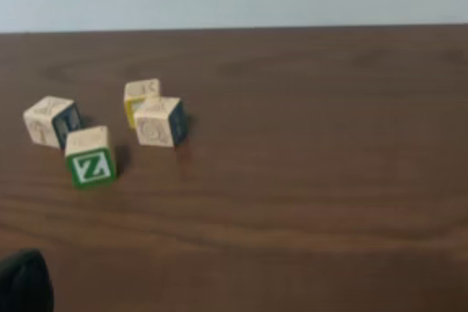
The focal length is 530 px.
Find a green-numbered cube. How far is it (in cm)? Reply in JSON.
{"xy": [87, 151], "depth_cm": 37.3}
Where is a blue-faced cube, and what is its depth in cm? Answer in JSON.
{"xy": [51, 116], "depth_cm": 41.7}
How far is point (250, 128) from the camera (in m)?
0.442
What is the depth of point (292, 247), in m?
0.325
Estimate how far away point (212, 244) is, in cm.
33.2
